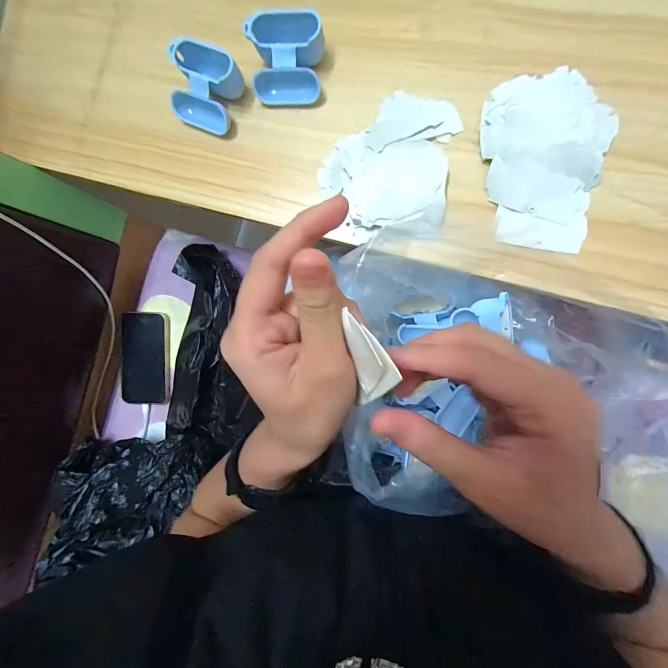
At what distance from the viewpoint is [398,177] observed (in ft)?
0.906

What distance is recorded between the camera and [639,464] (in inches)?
16.42

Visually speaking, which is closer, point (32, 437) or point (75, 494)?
point (32, 437)

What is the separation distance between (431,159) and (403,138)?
1.34 inches

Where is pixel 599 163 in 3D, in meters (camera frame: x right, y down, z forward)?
(0.215, -0.138, 0.253)

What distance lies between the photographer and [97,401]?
51.2 cm

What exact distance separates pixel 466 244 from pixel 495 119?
104mm

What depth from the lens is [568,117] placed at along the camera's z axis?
0.246m

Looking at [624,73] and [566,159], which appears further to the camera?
[624,73]

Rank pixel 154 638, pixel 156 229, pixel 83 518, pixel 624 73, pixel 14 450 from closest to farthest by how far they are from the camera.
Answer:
pixel 154 638
pixel 624 73
pixel 14 450
pixel 83 518
pixel 156 229

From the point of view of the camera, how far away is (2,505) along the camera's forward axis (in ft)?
1.202

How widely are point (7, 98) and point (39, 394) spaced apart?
0.353m

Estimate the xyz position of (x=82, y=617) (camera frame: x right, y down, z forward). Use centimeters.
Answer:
(-11.3, 12.7, 14.0)

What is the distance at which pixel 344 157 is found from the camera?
29.1 centimetres

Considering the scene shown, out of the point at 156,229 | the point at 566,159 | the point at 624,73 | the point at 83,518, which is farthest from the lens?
the point at 156,229

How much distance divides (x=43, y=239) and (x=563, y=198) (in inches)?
20.72

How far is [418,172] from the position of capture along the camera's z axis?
27.3 centimetres

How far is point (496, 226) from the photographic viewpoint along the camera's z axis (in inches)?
10.83

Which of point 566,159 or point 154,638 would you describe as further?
point 566,159

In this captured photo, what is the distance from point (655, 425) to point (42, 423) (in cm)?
79.7

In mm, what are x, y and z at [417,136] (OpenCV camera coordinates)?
(75, -178, 281)

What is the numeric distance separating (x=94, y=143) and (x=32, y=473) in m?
0.414

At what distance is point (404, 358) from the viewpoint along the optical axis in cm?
14.2
